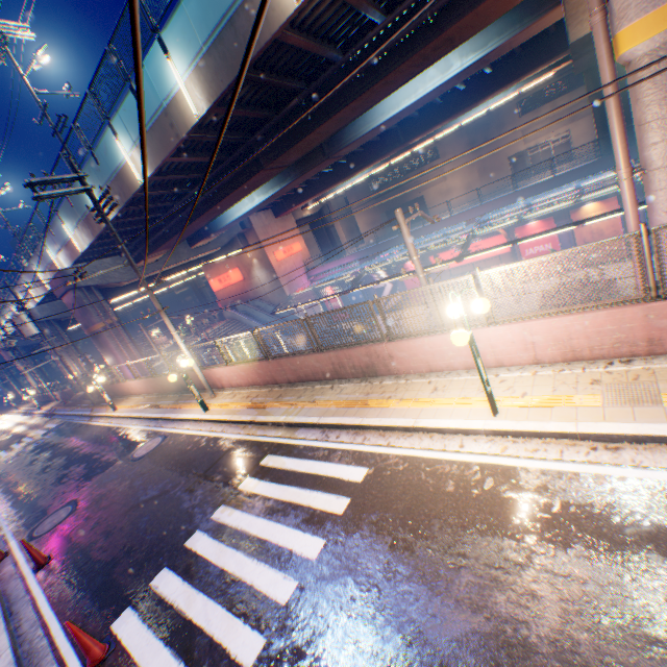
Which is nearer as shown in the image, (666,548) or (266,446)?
(666,548)

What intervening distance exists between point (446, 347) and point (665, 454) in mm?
4039

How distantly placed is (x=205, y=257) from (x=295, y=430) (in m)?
27.6

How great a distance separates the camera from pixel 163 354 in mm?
16312

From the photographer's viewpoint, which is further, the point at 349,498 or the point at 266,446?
the point at 266,446

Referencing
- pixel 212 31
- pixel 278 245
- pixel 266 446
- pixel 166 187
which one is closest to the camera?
pixel 266 446

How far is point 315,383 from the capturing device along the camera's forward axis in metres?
10.9

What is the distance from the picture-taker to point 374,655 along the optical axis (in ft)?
12.3

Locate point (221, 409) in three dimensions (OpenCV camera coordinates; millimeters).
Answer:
(-4202, 2834, 12508)

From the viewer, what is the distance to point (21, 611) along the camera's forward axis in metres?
7.04

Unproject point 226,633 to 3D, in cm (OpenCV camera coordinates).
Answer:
(-151, 425, 473)

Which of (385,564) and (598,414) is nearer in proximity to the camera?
(385,564)

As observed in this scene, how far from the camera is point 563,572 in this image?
3.72m

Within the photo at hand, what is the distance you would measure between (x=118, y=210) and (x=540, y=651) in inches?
819

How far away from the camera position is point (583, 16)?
11008 mm

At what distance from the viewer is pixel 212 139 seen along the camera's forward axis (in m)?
13.2

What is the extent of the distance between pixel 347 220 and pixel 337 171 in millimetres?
29152

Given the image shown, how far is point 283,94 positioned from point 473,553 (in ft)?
49.1

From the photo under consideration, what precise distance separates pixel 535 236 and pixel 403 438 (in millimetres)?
11630

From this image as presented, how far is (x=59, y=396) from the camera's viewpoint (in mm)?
35625

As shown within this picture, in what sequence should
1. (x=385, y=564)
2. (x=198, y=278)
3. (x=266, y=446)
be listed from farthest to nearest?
1. (x=198, y=278)
2. (x=266, y=446)
3. (x=385, y=564)

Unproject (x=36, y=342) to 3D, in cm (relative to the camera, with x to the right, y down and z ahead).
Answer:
(-4293, 128, 4828)

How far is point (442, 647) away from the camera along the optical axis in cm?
357
